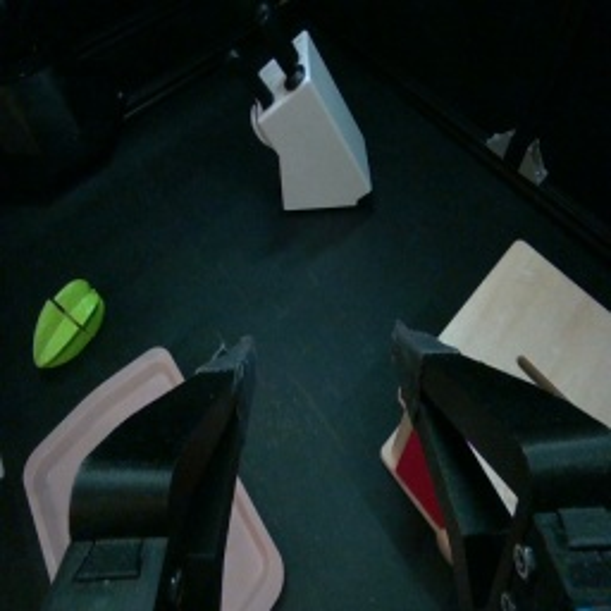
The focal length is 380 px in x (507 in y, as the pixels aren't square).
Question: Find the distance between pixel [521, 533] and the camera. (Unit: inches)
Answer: 2.9 in

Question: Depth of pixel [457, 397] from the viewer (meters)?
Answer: 0.097 m

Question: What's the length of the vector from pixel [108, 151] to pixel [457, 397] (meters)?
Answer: 0.572 m

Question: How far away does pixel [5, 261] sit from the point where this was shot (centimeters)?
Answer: 45.2 cm

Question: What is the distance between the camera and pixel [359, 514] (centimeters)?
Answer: 31.1 cm

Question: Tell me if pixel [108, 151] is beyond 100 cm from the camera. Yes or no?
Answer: No

